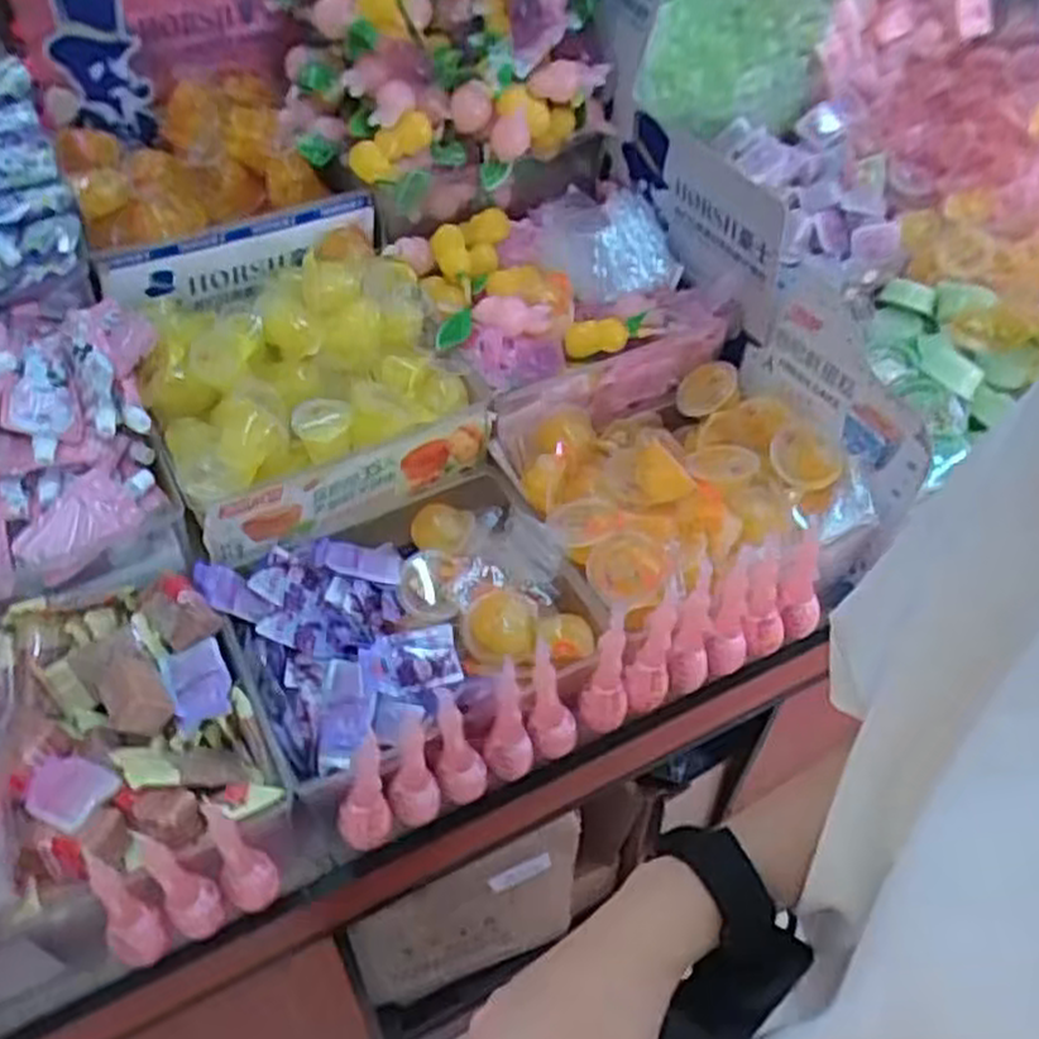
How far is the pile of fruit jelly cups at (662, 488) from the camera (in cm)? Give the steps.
Edge pixels: (566, 550), (807, 419)
True span ≈ 27.8 cm
Span in the image = √((807 − 566)² + (550 − 419)²) = 274 px
Focal length ≈ 910 px
Distance from the camera = focal length × true span ÷ span in the image = 910 × 27.8 ÷ 274 = 92.3 cm
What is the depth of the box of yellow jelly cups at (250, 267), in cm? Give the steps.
Edge pixels: (247, 220), (361, 524)
True span ≈ 31.9 cm
Span in the image = √((361 − 247)² + (524 − 220)²) = 325 px
Distance from the camera = focal length × true span ÷ span in the image = 910 × 31.9 ÷ 325 = 89.3 cm
